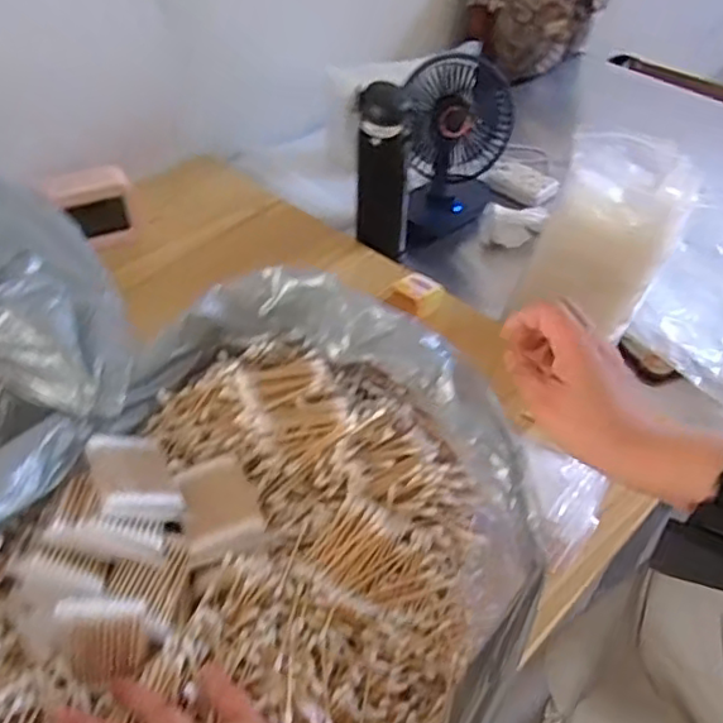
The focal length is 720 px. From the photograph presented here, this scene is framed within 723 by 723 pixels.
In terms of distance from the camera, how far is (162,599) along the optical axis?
0.49 meters

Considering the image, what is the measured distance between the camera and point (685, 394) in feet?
2.63

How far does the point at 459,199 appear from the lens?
1.04 m

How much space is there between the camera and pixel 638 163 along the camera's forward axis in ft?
2.45

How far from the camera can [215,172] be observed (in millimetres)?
1064

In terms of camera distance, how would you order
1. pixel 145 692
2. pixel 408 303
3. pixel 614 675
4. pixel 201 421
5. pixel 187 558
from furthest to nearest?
pixel 408 303 → pixel 614 675 → pixel 201 421 → pixel 187 558 → pixel 145 692

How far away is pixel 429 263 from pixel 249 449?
1.757 ft

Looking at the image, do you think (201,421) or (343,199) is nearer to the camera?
(201,421)

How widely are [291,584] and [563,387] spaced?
0.761ft

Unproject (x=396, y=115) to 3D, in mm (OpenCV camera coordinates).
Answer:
(41, -270, 864)

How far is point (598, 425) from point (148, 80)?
839 millimetres

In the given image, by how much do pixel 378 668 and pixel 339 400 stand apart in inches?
8.09

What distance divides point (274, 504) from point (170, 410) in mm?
114

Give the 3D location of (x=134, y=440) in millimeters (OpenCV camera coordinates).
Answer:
(-171, 62, 549)

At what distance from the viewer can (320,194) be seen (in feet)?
3.55

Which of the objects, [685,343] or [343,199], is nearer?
[685,343]

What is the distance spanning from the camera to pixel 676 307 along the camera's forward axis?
0.88m

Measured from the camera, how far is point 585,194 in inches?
28.14

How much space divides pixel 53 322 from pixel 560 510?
43.0cm

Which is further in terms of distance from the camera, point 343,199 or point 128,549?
point 343,199

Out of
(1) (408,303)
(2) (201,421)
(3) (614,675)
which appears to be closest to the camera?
(2) (201,421)

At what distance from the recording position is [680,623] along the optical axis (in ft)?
1.95

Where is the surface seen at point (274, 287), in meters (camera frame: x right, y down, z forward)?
(-0.069, -0.056, 0.606)
